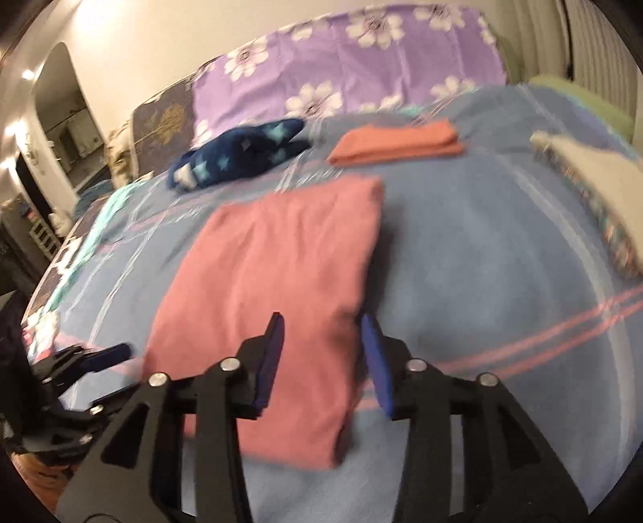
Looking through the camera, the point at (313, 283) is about 19.4 cm away.
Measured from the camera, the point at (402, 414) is 6.1 cm away.
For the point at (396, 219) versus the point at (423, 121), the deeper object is the point at (423, 121).
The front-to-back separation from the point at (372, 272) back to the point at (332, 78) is 60.7 cm.
